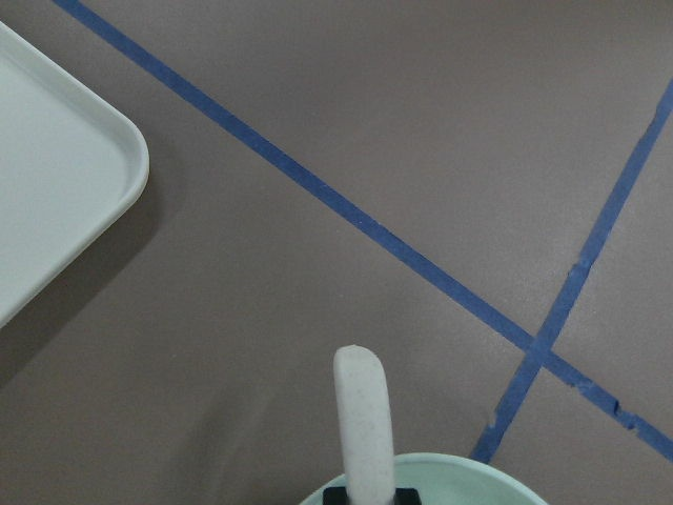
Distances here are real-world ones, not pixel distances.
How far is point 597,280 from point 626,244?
0.032 meters

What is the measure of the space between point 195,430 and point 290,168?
0.448 ft

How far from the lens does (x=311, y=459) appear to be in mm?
216

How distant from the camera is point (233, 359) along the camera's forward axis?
22.5 cm

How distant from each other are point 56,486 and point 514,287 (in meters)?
0.230

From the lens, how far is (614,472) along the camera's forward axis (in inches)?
9.24

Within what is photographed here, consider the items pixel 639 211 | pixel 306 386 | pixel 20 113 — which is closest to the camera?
pixel 306 386

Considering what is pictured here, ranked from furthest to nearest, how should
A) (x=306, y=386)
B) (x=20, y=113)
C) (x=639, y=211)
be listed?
(x=639, y=211)
(x=20, y=113)
(x=306, y=386)

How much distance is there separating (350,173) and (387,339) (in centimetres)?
9.2

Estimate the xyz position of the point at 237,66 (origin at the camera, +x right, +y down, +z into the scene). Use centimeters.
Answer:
(-5.7, -10.7, 27.8)

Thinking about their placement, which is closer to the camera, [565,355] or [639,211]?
[565,355]

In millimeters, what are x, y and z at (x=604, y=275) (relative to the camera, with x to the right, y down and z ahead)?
(147, 11, 269)

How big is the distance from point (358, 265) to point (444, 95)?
123mm

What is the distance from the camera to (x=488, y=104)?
0.296 meters

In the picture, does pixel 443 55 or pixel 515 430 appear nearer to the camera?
pixel 515 430

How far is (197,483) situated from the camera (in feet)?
0.677

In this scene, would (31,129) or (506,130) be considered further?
(506,130)

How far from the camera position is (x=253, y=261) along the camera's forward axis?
24.1 cm

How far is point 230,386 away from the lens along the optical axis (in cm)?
22.1

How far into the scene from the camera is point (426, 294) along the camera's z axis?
0.818 ft

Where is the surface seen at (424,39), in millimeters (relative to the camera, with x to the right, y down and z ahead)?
(55, -135, 306)

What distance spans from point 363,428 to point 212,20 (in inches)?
9.80

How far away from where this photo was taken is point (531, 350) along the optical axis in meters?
0.248
